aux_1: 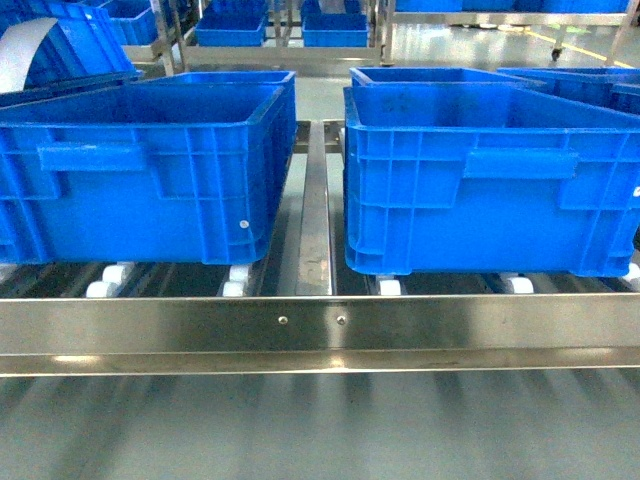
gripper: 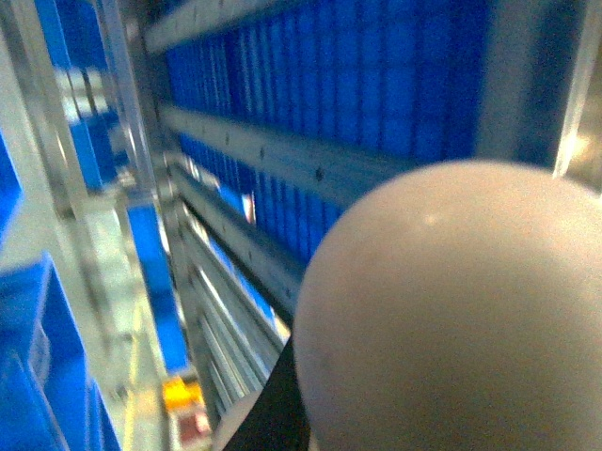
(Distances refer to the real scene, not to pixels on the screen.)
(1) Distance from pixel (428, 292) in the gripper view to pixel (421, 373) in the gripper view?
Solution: 13 mm.
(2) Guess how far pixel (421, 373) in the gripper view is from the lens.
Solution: 60 mm.
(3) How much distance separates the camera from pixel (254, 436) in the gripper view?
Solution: 67 mm.
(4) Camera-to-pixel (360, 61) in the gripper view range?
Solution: 302 mm.
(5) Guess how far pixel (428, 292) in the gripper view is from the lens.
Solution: 61 mm.
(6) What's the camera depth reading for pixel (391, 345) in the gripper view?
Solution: 62 mm.
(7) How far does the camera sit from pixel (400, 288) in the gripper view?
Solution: 63 mm.
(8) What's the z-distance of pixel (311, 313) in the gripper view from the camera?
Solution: 78 mm.
